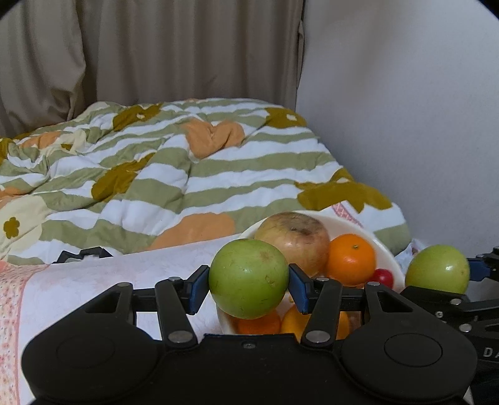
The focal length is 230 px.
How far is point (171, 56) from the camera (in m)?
0.926
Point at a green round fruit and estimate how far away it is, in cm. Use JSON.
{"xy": [248, 276], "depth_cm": 12.3}
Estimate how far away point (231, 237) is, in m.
0.308
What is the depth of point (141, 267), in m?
0.239
